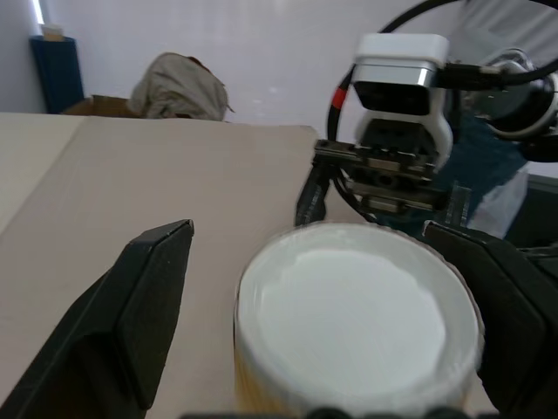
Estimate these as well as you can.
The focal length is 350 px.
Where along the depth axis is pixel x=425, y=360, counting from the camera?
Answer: Somewhere near 6 centimeters.
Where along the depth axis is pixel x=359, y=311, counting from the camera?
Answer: Somewhere near 7 centimeters.
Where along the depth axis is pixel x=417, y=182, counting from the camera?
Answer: Somewhere near 21 centimeters.
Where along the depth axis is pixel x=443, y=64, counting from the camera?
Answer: Somewhere near 17 centimeters.
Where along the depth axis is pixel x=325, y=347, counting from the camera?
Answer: Somewhere near 6 centimeters.
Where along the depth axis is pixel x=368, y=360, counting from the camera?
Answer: Somewhere near 6 centimeters.
